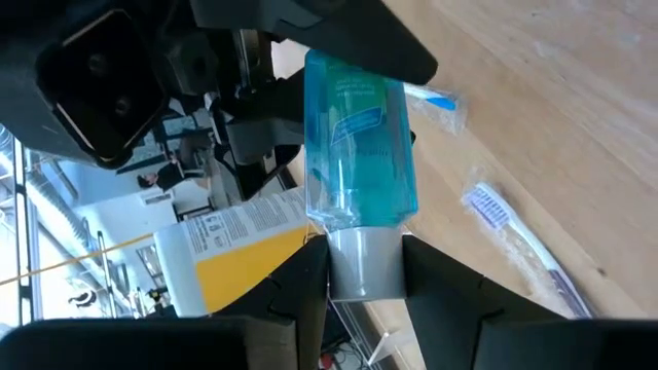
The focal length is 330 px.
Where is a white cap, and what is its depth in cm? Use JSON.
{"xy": [366, 272], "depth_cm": 9.2}
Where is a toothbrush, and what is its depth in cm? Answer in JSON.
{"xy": [483, 199], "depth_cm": 21.1}
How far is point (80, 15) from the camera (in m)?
0.107
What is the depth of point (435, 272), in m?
0.078
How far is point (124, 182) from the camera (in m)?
4.527
